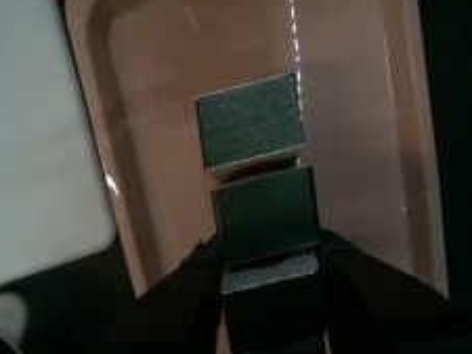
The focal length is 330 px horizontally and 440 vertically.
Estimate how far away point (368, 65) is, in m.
0.158
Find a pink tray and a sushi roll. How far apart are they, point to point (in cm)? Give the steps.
Pink tray: pixel (131, 130), depth ≈ 16.2 cm
Sushi roll: pixel (267, 214), depth ≈ 10.6 cm
Difference across the image ≈ 7.2 cm
Depth difference = 16.2 - 10.6 = 5.6 cm
Straight-line distance = sqrt(difference across the image^2 + depth difference^2) = sqrt(7.2^2 + 5.6^2) = 9.1 cm
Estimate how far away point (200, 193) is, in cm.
16.7
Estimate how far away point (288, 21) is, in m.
0.155
